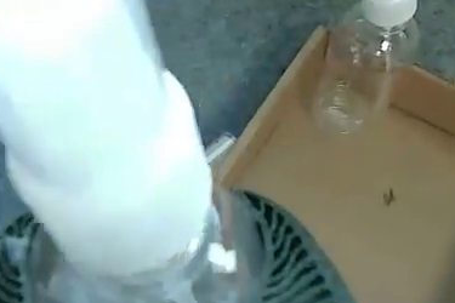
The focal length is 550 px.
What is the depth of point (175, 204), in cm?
8.3
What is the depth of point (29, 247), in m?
0.098
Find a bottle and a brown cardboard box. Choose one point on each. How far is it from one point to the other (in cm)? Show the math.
Bottle: pixel (374, 40), depth ≈ 25.9 cm
Brown cardboard box: pixel (425, 204), depth ≈ 30.6 cm
Difference in the image plane ≈ 9.7 cm
Depth difference = 30.6 − 25.9 = 4.7 cm
Straight-line distance = √(difference in the image plane² + depth difference²) = √(9.7² + 4.7²) = 10.8 cm
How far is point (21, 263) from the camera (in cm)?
9.4
